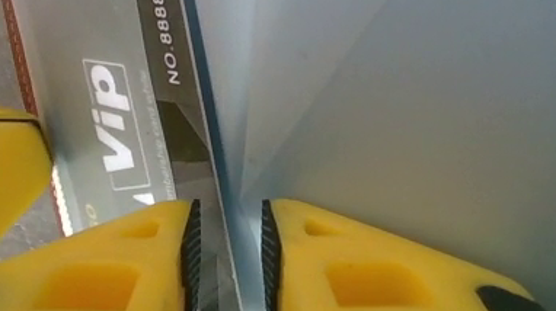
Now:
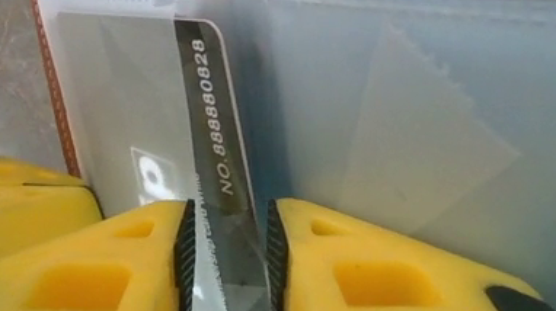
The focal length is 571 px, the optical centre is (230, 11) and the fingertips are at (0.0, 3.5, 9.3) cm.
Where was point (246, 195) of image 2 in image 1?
[194, 87]
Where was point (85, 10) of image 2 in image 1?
out of view
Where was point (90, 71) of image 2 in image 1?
out of view
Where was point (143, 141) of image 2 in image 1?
[94, 50]
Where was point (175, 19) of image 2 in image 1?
out of view
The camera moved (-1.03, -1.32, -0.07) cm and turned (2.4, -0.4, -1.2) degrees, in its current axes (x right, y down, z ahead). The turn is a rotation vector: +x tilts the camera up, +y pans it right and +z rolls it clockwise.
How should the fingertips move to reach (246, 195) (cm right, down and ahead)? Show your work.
Match in image 1: (194, 87)
Lens distortion: small
Corrected for the turn = (194, 87) rotated by (-2.4, 0.4, 1.2) degrees = (196, 111)
Parallax in y = 111 − 195 = -84 px
Pixels from centre = 111 − 11 = 100 px
Depth = (focal length × move down − pixels from centre × move ahead) ÷ parallax = (571 × (-1.32) − 100 × (-0.07)) ÷ (-84) = (-753.72 − (-7)) ÷ (-84) = -746.72 ÷ (-84) = 8.9 cm
Right of the camera = (x − centre x) × depth ÷ focal length = (246 − 230) × 8.9 ÷ 571 = 0.2 cm
Down from the camera = (y − centre y) × depth ÷ focal length = (195 − 11) × 8.9 ÷ 571 = 2.9 cm
Offset = (right, down, depth) − fingertips = (0.2, 2.9, 8.9) − (0.0, 3.5, 9.3) = (0.2, -0.6, -0.4) cm
Between the fingers? yes
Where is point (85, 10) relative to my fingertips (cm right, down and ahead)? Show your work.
Match in image 1: out of view, so can't triangulate
Estimated depth ≈ 11.9 cm
Right of the camera = (x − centre x) × depth ÷ focal length = (85 − 230) × 11.9 ÷ 571 = -3.0 cm
Down from the camera = (y − centre y) × depth ÷ focal length = (10 − 11) × 11.9 ÷ 571 = 0.0 cm
Offset = (right, down, depth) − fingertips = (-3.0, 0.0, 11.9) − (0.0, 3.5, 9.3) = (-3.0, -3.5, 2.6) cm
Between the fingers? no
